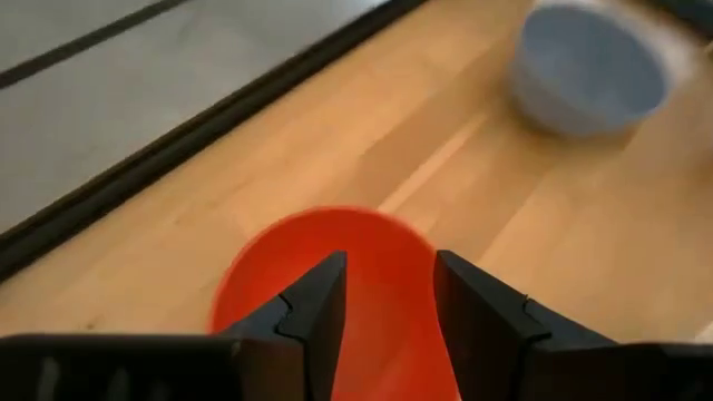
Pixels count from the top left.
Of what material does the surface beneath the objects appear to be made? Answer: Light-coloured wood
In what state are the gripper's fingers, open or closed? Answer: The gripper's fingers are open, with a gap between them.
In terms of distance from the camera, does the red bowl seen at column 373, row 267 exceed the surface at column 237, row 174? (Y/N) Answer: N
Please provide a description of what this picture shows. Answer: A black two-fingered gripper is positioned over a red, bowl-like object on a light wooden surface, with a blurred pale grey-blue bowl or cup at the upper right and a grey area with black edging at the upper left.
